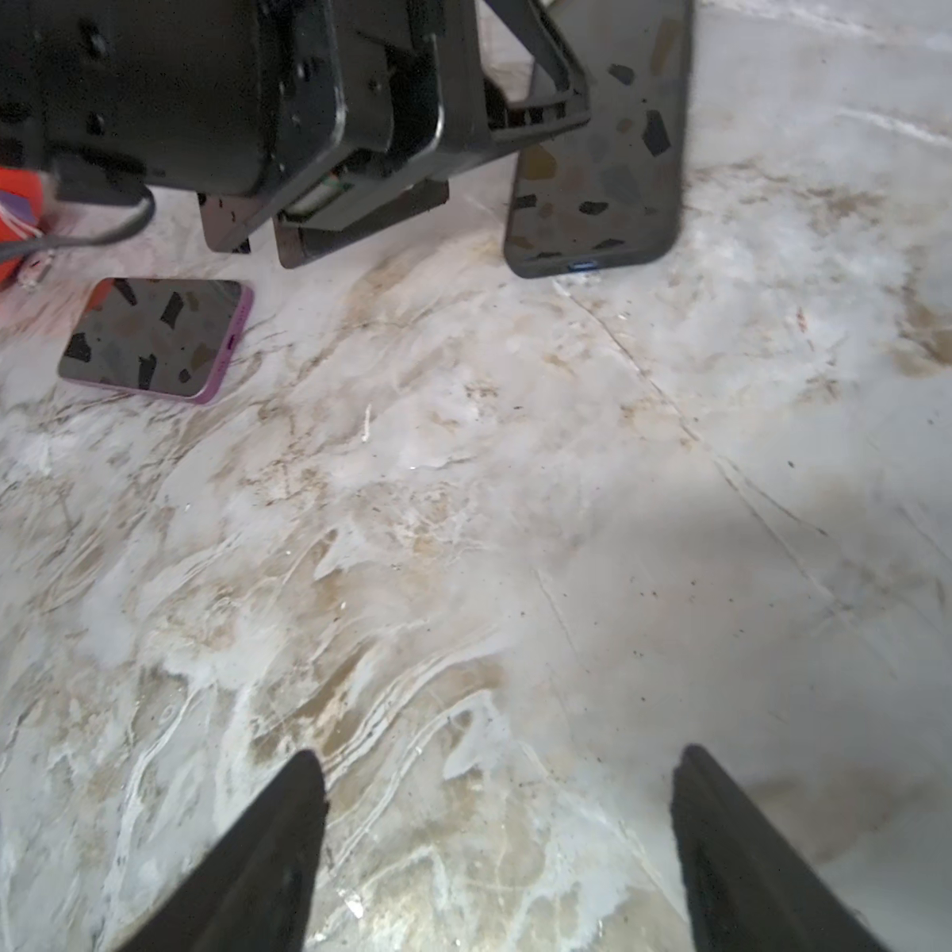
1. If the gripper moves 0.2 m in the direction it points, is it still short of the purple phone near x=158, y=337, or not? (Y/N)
Y.
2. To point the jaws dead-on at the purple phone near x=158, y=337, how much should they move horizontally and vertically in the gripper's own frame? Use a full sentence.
Aiming the tool tip at the purple phone near x=158, y=337 without moving forward requires 0.200 m to the left and 0.012 m up.
